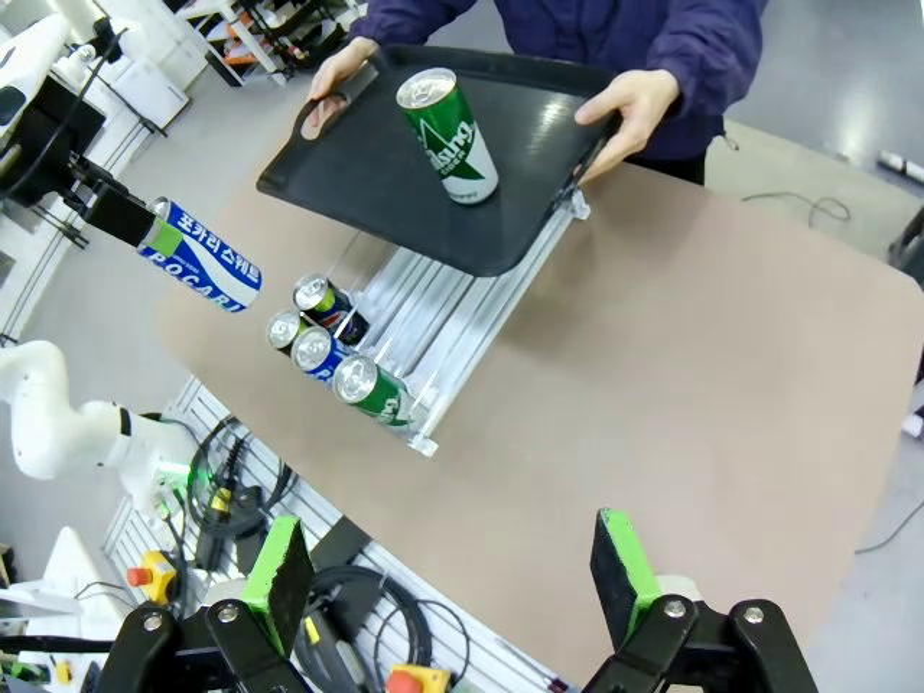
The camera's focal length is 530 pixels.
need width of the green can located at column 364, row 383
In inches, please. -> Around 1.8 inches
